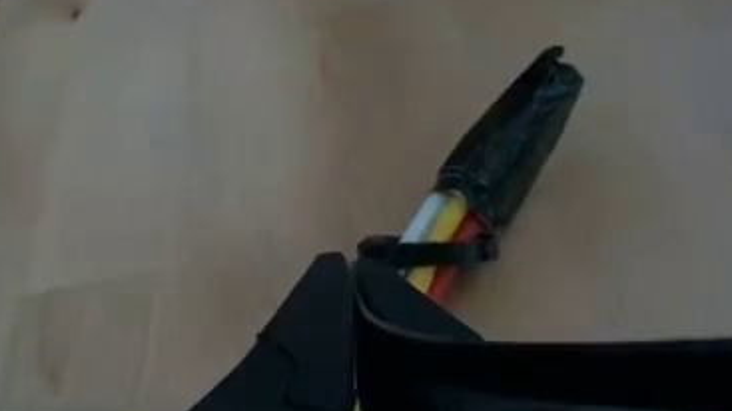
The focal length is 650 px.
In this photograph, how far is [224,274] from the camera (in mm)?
157

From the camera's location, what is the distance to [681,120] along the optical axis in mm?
168

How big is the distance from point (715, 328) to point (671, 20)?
0.313 feet

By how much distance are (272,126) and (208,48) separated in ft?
0.161

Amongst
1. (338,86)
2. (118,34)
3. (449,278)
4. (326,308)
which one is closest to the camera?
(326,308)

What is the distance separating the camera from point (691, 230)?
14.9cm

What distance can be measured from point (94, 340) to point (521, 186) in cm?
10.4

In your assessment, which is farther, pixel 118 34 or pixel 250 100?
pixel 118 34

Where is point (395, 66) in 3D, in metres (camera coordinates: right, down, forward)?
(0.008, -0.042, 0.196)

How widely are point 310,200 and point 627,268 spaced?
74mm

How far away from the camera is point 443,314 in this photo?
8.5 cm

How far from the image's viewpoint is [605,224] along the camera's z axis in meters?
0.152

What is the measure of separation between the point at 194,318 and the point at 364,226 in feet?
0.152

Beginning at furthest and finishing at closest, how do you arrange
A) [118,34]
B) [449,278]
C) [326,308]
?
[118,34]
[449,278]
[326,308]

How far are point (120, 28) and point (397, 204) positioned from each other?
13.6 centimetres

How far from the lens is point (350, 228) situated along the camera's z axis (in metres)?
0.161

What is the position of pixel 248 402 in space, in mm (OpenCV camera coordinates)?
(-11, 18, 61)

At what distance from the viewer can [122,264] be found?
162 mm

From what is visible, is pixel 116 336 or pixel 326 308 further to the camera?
pixel 116 336

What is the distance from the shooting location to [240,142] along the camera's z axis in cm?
18.4

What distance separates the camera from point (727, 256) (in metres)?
0.144

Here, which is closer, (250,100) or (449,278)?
(449,278)

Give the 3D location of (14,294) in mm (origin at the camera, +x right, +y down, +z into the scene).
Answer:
(-92, 23, 160)
